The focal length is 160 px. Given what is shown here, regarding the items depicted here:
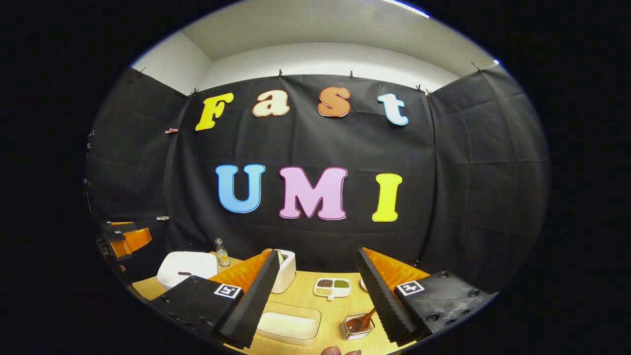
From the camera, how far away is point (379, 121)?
0.849 m

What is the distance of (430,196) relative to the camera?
0.825m

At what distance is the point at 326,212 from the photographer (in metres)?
0.828

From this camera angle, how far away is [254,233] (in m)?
0.838

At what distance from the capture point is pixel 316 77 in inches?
34.56

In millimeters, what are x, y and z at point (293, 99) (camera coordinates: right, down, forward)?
(-143, -576, 864)

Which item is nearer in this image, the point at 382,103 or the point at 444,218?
the point at 444,218

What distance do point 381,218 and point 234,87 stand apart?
1419 millimetres

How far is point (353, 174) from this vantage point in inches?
32.94

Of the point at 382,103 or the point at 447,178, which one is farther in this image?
the point at 382,103

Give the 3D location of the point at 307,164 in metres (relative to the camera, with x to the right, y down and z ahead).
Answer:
(-0.047, -0.102, 0.851)

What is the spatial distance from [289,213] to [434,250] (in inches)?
37.98

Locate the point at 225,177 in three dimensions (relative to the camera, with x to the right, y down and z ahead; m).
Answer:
(-0.542, -0.026, 0.839)

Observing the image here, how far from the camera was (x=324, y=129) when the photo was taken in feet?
2.807

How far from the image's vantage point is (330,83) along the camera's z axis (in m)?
0.874

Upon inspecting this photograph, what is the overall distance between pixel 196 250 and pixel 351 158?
1228mm

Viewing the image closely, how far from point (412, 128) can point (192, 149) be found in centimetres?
145.5

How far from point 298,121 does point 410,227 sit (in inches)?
38.89

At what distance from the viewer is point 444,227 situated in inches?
27.30

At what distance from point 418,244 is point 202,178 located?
1.480 meters
